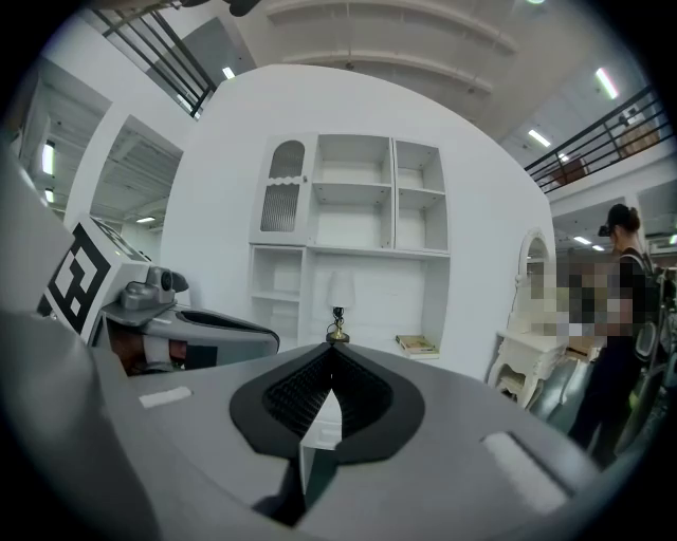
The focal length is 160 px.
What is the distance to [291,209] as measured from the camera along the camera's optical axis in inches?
28.31

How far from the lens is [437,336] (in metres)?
0.71

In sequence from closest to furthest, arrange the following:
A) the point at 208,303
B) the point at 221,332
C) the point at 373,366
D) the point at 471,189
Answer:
the point at 373,366 → the point at 221,332 → the point at 471,189 → the point at 208,303

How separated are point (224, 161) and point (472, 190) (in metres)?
1.98

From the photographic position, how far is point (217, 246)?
1031 millimetres

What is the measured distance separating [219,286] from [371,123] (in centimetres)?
167.1

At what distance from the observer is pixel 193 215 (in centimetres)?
106.7

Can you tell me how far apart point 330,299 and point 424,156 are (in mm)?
1001

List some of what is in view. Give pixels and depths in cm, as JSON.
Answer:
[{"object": "lamp", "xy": [336, 321], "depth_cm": 83.2}]

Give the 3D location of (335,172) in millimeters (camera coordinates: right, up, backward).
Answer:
(2, 610, -958)

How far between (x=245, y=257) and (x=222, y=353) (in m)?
1.07

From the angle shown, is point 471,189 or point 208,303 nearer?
point 471,189

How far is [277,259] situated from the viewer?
0.99m

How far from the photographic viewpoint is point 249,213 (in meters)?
1.01

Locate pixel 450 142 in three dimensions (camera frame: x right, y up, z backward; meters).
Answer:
(0.901, 0.975, -0.903)

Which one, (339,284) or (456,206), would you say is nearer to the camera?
(339,284)

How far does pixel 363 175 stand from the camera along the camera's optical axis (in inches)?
37.26

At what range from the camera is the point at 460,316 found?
0.88 meters
